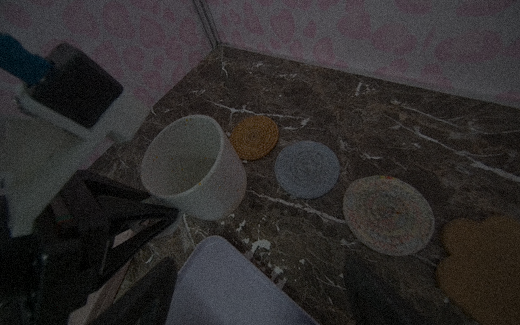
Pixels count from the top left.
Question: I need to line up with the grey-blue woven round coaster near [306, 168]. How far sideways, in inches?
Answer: Right: 3.4 inches.

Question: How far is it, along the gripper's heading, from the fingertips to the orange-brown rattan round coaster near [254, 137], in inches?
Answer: Roughly 11.6 inches.

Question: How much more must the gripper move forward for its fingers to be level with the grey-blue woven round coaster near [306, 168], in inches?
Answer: Roughly 8.4 inches.

